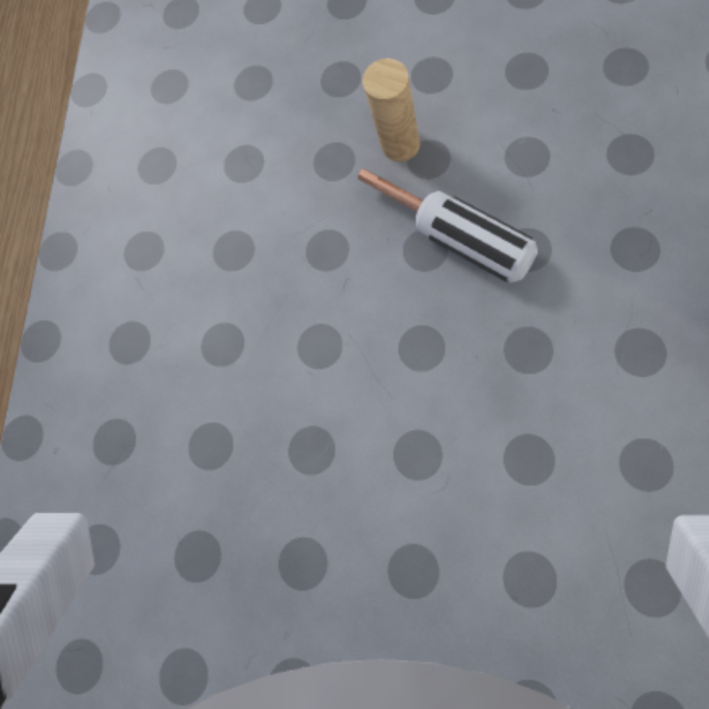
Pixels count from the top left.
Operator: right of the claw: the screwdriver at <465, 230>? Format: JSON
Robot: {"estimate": true}
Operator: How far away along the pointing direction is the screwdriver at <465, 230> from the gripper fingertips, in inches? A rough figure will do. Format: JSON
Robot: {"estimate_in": 8}
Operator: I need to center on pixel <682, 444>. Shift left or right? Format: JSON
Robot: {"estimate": "right"}
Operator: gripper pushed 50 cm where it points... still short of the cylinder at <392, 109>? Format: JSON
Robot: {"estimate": false}
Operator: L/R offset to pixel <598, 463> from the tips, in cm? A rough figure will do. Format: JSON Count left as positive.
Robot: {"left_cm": -9}
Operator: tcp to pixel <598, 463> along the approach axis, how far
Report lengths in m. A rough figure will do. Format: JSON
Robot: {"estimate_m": 0.14}
